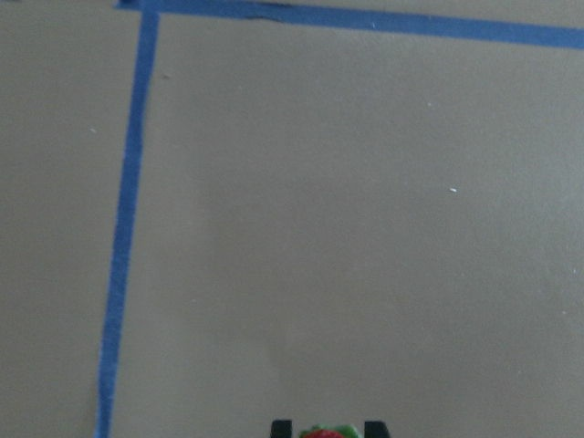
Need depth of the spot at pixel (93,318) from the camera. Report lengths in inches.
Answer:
I'd estimate 9.1 inches.
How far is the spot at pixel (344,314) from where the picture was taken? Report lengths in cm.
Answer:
About 22.1 centimetres from the camera.
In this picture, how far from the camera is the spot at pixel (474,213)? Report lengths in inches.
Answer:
8.6 inches or so.
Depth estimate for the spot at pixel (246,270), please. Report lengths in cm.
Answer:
Depth: 22.6 centimetres.
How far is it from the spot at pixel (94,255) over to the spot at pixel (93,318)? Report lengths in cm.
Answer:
I'd say 3.4 centimetres.
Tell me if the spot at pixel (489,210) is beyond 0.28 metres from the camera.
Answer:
no
